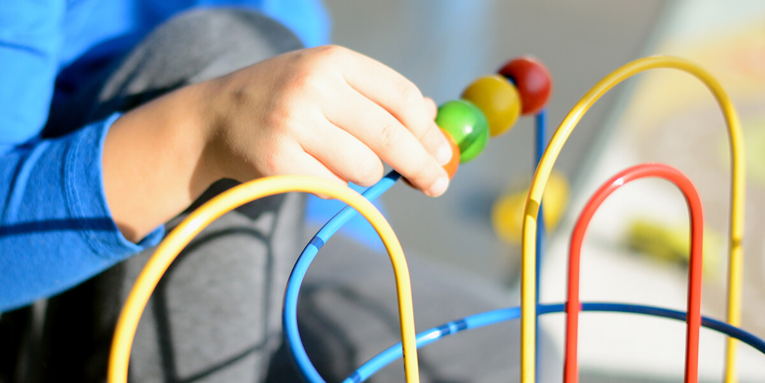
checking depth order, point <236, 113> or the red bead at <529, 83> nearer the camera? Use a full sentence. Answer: Of point <236, 113> and the red bead at <529, 83>, the shallower in depth is point <236, 113>.
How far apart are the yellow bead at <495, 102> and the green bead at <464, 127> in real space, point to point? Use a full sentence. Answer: In the real scene, the yellow bead at <495, 102> and the green bead at <464, 127> are separated by 2.1 centimeters, point to point.
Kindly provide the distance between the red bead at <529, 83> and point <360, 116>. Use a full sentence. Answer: From the red bead at <529, 83> to point <360, 116> it is 7.7 centimeters.
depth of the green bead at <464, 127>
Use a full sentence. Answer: The depth of the green bead at <464, 127> is 22.0 centimeters.
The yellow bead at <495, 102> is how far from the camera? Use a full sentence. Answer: The yellow bead at <495, 102> lies at roughly 23.3 centimeters from the camera.
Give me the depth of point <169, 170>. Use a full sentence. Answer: The z-distance from the camera to point <169, 170> is 23.2 centimeters.
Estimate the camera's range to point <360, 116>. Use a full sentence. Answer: Point <360, 116> is at a depth of 20.6 centimeters.
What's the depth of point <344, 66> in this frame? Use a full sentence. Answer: The estimated depth of point <344, 66> from the camera is 20.5 centimeters.
